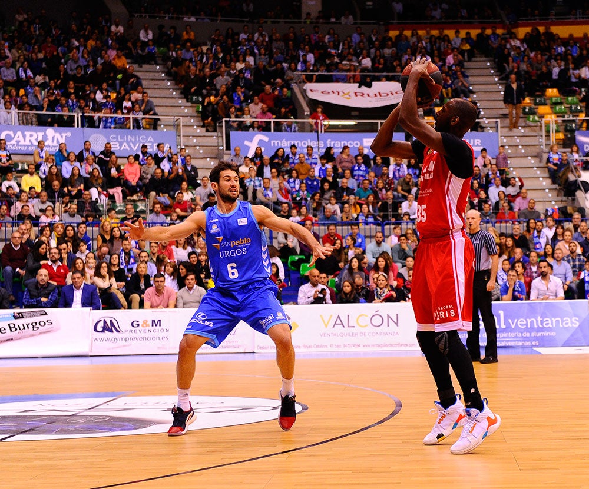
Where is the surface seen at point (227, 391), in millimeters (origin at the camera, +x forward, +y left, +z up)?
(8742, 756, -1660)

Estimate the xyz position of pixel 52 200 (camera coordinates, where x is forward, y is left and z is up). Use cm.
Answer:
(1748, 547, 100)

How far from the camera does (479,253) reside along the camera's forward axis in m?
10.4

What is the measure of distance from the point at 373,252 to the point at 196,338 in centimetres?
1109

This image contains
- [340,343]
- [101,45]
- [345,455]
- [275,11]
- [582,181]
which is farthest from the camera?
[275,11]

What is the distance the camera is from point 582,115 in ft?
81.0

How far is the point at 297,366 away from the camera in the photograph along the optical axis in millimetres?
11102

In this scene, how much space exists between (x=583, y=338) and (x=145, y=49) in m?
17.8

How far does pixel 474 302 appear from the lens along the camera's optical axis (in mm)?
10516

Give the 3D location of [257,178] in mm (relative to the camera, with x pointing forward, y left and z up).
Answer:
(18891, 915, 1627)

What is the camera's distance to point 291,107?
23.4 m

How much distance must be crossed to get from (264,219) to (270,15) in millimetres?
24833

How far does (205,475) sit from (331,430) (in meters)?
1.67

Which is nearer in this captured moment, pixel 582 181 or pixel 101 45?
pixel 582 181

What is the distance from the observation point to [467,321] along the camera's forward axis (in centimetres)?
522

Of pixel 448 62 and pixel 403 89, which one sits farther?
pixel 448 62

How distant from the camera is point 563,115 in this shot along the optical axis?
25.1 m

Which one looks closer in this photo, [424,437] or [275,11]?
[424,437]

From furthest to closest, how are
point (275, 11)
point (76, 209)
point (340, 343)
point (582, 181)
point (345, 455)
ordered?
point (275, 11) → point (582, 181) → point (76, 209) → point (340, 343) → point (345, 455)

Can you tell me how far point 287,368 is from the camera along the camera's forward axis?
629 cm

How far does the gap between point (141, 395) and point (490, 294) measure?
16.7ft

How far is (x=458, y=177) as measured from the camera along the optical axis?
5320mm

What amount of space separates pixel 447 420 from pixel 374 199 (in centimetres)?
1415
